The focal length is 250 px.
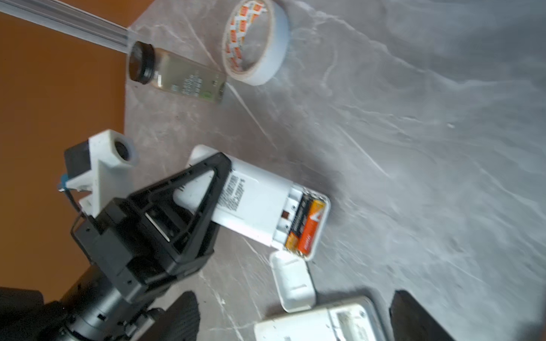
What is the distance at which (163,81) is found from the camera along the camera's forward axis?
30.3 cm

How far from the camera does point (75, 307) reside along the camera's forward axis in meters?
0.195

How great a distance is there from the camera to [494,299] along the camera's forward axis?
15.1cm

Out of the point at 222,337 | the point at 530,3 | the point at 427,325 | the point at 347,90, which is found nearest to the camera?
the point at 427,325

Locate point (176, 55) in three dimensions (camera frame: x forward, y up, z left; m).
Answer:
(0.306, 0.128, 0.113)

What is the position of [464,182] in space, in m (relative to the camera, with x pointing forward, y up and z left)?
(0.162, -0.007, -0.132)

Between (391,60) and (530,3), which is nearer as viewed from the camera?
(530,3)

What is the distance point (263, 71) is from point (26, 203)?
1.836 ft

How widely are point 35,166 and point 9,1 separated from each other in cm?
29.9

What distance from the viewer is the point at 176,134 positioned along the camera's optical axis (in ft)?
1.486

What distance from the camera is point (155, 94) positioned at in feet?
1.700

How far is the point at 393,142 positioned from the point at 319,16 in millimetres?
146

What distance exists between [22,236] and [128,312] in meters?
0.509

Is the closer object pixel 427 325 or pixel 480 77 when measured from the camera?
pixel 427 325

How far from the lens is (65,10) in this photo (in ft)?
1.857

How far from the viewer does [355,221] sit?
0.715ft

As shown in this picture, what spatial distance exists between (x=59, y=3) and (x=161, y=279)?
2.144 feet

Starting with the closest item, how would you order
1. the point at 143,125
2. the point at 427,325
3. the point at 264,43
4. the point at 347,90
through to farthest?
the point at 427,325
the point at 347,90
the point at 264,43
the point at 143,125

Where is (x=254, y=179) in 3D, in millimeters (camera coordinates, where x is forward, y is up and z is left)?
(215, -6, 15)

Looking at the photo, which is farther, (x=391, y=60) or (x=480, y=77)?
(x=391, y=60)

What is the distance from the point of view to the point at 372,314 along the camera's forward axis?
20.1 centimetres

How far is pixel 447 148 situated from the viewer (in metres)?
0.170

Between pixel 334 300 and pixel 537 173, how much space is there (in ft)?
0.579
